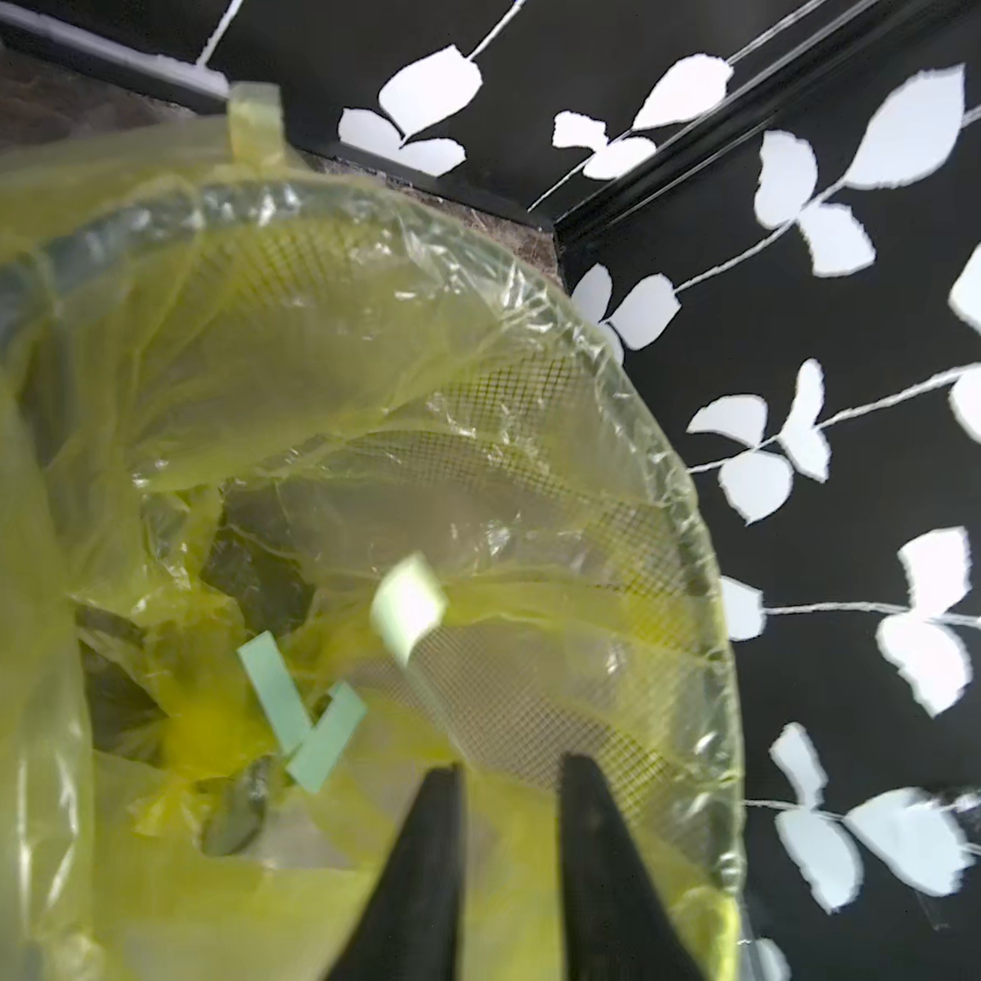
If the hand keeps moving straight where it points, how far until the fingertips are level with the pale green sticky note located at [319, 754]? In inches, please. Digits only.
5.2
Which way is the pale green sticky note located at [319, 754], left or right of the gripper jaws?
left
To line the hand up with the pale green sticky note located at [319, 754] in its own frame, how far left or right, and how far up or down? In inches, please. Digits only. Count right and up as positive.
(-3.7, -6.4)
